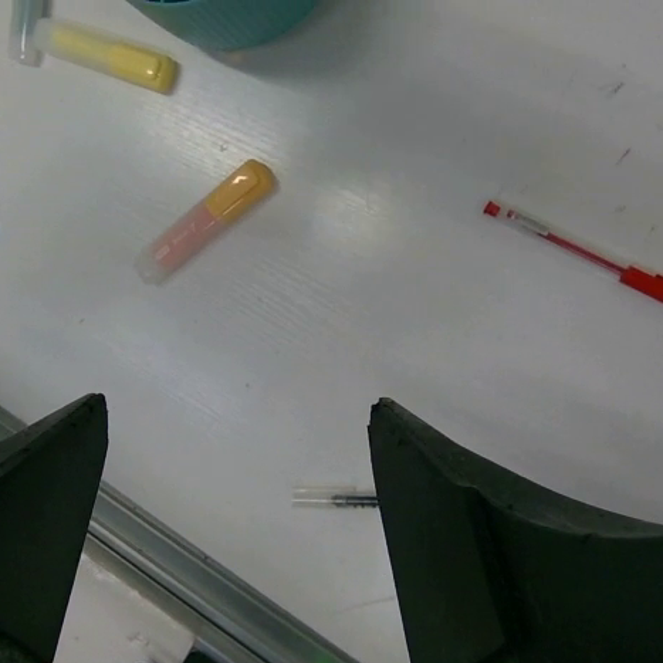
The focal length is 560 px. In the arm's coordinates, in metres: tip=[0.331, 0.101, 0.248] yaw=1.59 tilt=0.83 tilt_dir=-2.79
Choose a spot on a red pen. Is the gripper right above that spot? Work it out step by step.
Red pen: at (660, 287)
Spot straight below the gripper: (368, 332)
Error right in the image ≈ 0.162 m
Error up in the image ≈ 0.031 m
Image right, in the arm's axes = (cos(yaw), sin(yaw)) = (cos(1.59), sin(1.59)) = (-0.019, 1.000)
Image up, in the arm's axes = (-sin(yaw), cos(yaw)) = (-1.000, -0.019)
Move = error right × image right + error up × image up = 0.162 × (-0.019, 1.000) + 0.031 × (-1.000, -0.019) = (-0.034, 0.161) m
New position = tip + move = (0.331, 0.101) + (-0.034, 0.161) = (0.297, 0.262) m
Length of the move = √((-0.034)² + 0.161²) = 0.165 m
Lined up (within 0.02 m)? 0.165 ≥ 0.02, so no
